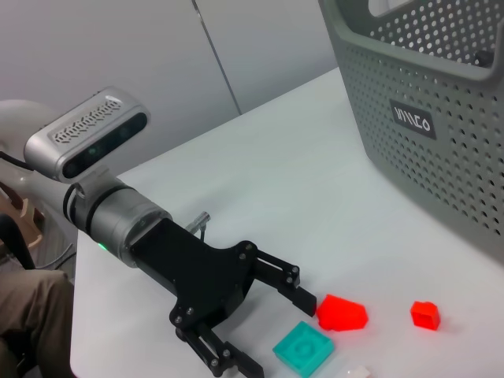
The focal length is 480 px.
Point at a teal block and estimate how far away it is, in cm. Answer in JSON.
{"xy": [303, 346], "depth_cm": 35.1}
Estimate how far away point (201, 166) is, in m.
0.70
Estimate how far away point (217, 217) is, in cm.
56.3
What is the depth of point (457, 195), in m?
0.35
